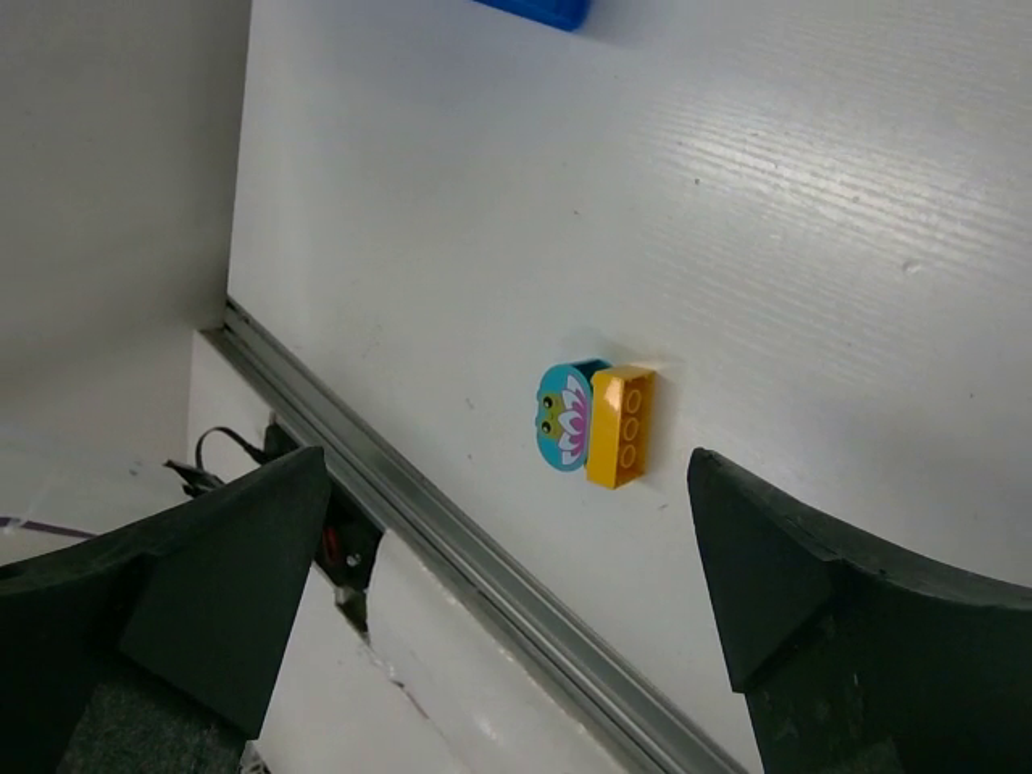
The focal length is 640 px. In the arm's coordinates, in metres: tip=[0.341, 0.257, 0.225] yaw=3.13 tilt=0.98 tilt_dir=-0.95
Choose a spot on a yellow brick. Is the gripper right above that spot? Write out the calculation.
Yellow brick: at (624, 387)
Where the gripper would land: (808, 379)
Gap right in the image ≈ -0.087 m
Gap up in the image ≈ -0.010 m
Image right, in the arm's axes = (cos(yaw), sin(yaw)) = (cos(3.13), sin(3.13)) = (-1.000, 0.012)
Image up, in the arm's axes = (-sin(yaw), cos(yaw)) = (-0.012, -1.000)
Move = gap right × image right + gap up × image up = -0.087 × (-1.000, 0.012) + (-0.010) × (-0.012, -1.000) = (0.087, 0.009) m
Goal = tip + move = (0.341, 0.257) + (0.087, 0.009) = (0.428, 0.266) m
Length of the move = √(0.087² + 0.009²) = 0.087 m
Lined up (within 0.02 m)? 0.087 ≥ 0.02, so no
